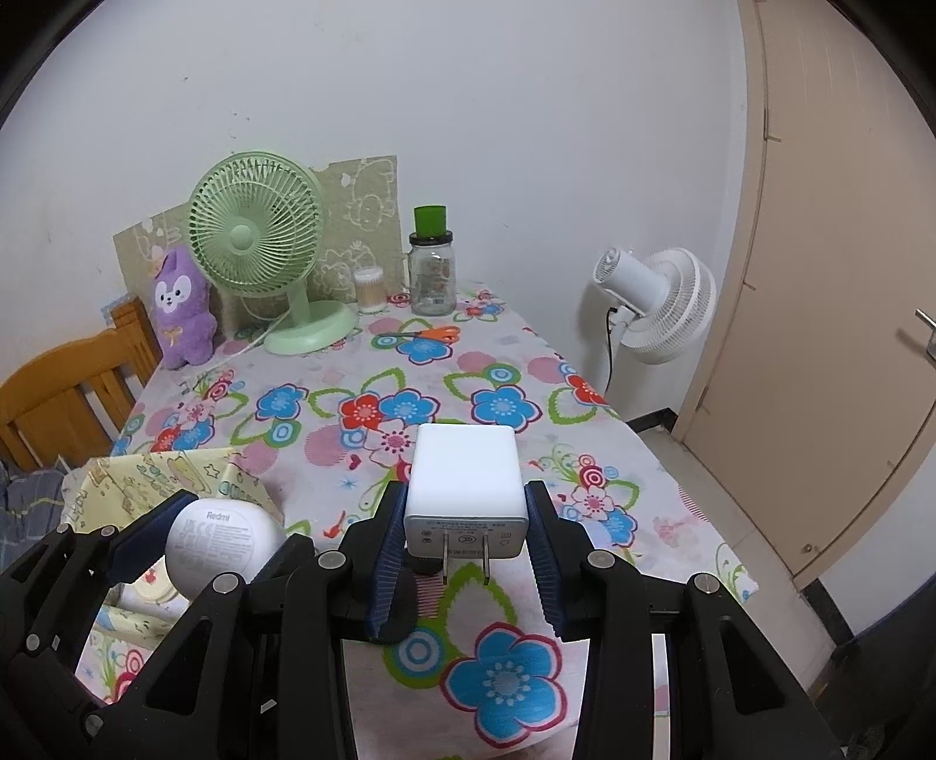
Operator: how wide is the small white plug charger, more than 2cm?
Options: Yes | No
Robot: Yes
Operator: Need depth of the green fan near (258, 212) from the camera.
Options: 35cm | 21cm | 13cm | 8cm
Robot: 35cm
Operator: Can you tell me which is farther away, the small white plug charger or the white fan near (664, 294)?
Options: the white fan | the small white plug charger
Robot: the white fan
